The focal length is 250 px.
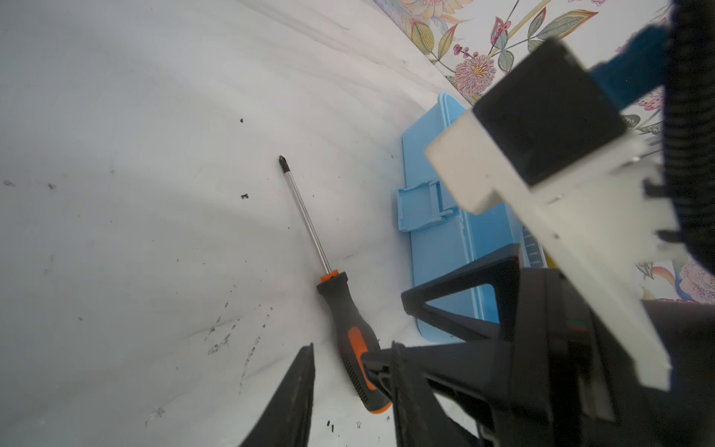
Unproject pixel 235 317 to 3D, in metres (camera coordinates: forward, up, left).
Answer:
(0.161, -0.061, 0.076)

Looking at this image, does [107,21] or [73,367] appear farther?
[107,21]

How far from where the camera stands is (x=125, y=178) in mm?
148

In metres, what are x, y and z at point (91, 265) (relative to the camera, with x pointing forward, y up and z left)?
(0.129, -0.023, 0.136)

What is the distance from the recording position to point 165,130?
0.169 meters

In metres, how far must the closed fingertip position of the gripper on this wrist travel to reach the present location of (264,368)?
0.099

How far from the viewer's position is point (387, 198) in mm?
289

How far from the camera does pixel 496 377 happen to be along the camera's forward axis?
0.257 feet

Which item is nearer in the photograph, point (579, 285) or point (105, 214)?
point (579, 285)

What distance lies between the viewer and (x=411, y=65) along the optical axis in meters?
0.434

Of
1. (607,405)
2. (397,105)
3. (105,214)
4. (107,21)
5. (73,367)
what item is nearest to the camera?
(607,405)

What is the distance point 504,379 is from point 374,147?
0.259 metres

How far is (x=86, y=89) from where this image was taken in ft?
0.492

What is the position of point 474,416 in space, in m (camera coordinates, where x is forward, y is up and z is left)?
(0.082, -0.061, -0.040)

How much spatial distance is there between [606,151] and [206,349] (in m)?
0.195

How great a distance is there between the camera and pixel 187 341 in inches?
5.65

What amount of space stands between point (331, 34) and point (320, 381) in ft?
1.169

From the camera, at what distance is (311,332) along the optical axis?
189 mm

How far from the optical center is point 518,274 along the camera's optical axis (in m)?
0.131

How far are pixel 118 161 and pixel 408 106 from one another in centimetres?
35.1

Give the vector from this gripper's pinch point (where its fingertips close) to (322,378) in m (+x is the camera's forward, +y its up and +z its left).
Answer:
(0.089, -0.059, 0.023)

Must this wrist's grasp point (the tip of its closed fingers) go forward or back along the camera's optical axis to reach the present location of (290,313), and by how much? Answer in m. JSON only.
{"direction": "forward", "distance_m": 0.089}

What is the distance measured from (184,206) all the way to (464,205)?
0.167 meters

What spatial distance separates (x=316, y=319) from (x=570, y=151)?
17.8cm

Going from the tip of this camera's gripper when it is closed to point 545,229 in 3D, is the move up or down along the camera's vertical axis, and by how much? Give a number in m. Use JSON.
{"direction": "up", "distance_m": 0.047}

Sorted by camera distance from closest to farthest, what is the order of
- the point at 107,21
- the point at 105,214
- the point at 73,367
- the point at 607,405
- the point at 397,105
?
1. the point at 607,405
2. the point at 73,367
3. the point at 105,214
4. the point at 107,21
5. the point at 397,105

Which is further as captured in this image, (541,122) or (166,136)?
(166,136)
